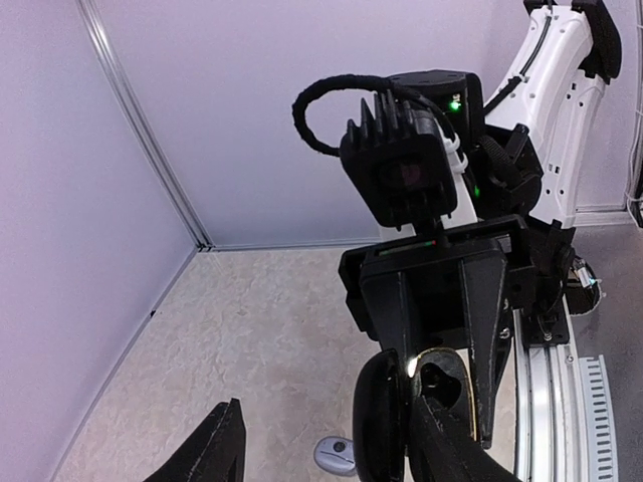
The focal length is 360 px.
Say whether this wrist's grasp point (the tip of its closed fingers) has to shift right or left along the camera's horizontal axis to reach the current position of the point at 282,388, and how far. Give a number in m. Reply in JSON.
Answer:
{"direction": "left", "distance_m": 0.060}

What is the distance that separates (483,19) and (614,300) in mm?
476

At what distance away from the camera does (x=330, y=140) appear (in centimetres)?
65.0

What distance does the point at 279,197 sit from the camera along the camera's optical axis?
0.773 m

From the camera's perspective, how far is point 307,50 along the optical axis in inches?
21.56

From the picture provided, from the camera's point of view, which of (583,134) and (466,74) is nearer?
(466,74)

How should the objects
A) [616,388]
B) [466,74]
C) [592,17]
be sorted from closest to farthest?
1. [466,74]
2. [592,17]
3. [616,388]

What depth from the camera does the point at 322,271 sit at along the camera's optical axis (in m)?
0.674

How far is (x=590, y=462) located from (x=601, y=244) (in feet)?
1.260

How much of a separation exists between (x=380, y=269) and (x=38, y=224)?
2.133ft

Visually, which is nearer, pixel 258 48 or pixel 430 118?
pixel 430 118

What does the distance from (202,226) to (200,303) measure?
0.273 metres

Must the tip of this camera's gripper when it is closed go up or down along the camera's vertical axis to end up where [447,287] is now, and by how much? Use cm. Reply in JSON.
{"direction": "up", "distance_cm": 3.0}

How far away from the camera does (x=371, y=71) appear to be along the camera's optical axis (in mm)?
545

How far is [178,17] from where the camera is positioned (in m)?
0.548

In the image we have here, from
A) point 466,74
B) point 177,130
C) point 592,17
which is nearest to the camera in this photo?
point 466,74

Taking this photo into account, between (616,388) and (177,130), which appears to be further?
(177,130)

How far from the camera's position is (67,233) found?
1.868 ft

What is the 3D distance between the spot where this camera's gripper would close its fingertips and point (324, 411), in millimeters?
394

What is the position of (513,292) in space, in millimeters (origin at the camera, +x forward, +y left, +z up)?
(163, -98, -26)

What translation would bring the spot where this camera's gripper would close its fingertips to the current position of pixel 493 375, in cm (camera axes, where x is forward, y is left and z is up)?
(2.1, -6.2, 0.1)

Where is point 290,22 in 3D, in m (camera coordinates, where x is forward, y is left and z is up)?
(0.520, 0.054, 0.369)

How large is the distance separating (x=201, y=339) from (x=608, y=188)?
837 mm

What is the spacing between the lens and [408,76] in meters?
0.211

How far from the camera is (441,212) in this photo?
0.447ft

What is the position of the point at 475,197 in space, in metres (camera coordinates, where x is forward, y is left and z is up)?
(0.242, -0.112, 0.032)

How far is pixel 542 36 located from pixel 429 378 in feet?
1.066
